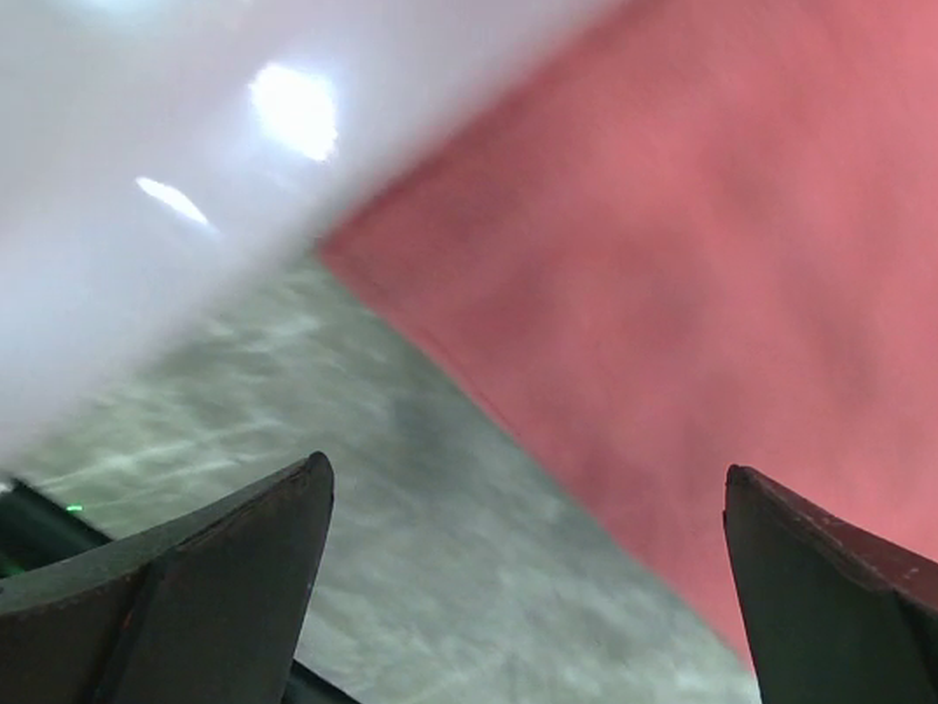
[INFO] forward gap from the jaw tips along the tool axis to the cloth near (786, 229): 2.2 inches
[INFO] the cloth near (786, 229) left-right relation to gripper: right
